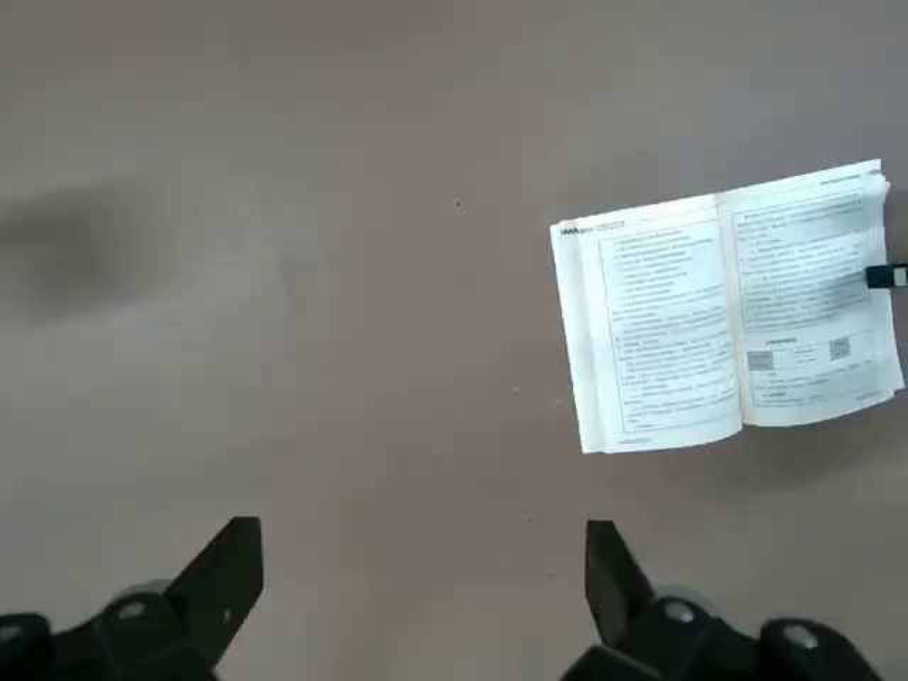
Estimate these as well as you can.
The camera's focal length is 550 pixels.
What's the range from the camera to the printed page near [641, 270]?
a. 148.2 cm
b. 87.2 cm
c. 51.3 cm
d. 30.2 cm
c

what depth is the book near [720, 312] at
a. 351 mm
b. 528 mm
b

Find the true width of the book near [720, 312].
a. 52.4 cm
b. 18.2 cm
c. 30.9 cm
c

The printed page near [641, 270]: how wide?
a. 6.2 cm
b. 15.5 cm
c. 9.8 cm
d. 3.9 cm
b

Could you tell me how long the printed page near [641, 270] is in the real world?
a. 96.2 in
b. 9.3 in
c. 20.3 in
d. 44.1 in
b

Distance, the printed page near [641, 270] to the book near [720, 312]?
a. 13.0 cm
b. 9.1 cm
b

